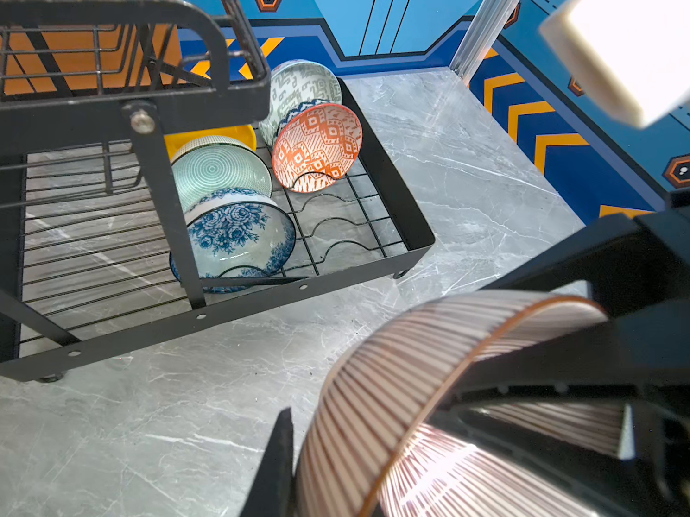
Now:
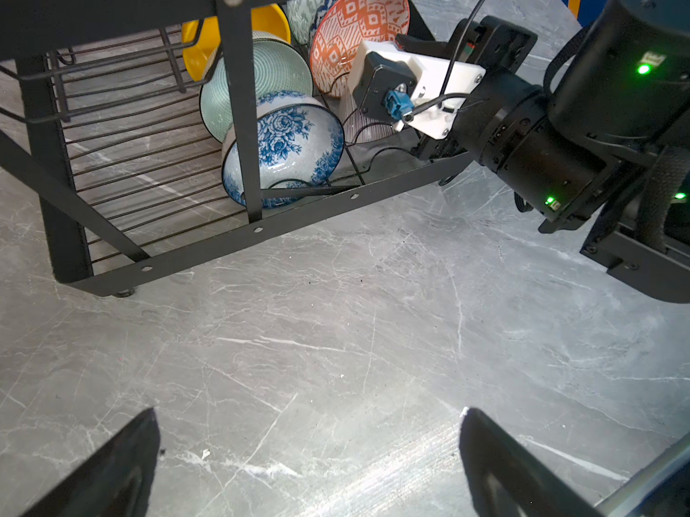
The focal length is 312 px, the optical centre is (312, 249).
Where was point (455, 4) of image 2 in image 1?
[410, 123]
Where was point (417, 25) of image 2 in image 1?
[369, 138]
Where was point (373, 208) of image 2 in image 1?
[327, 297]
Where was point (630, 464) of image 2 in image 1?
out of view
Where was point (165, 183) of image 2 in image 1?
[121, 263]
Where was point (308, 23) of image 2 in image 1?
[274, 131]
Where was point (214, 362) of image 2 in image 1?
[136, 464]
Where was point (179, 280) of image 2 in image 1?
[115, 365]
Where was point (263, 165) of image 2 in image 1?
[220, 251]
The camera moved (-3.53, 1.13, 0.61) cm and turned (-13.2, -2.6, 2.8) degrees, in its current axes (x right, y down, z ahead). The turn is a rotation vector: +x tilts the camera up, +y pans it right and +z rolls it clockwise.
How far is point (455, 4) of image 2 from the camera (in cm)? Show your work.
In image 1: (410, 123)
Lens distortion: small, but non-square pixels can throw off triangulation
Depth: about 47.6 cm
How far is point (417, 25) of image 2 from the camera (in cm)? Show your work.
In image 1: (369, 138)
Lens distortion: small, but non-square pixels can throw off triangulation
Depth: about 36.1 cm
